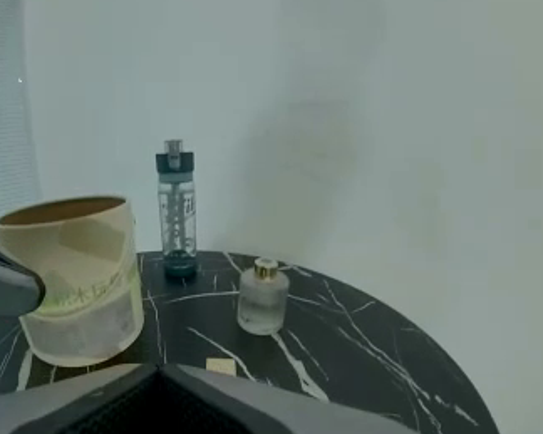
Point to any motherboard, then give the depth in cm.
I can't find the motherboard in this picture.
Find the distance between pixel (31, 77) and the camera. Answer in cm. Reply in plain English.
Pixel (31, 77) appears at a camera distance of 73.7 cm.
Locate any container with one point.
(69, 275)
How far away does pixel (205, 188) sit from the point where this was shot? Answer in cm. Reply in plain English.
From the lens, pixel (205, 188) is about 70.0 cm away.
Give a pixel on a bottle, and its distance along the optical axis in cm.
(176, 203), 42.7 cm
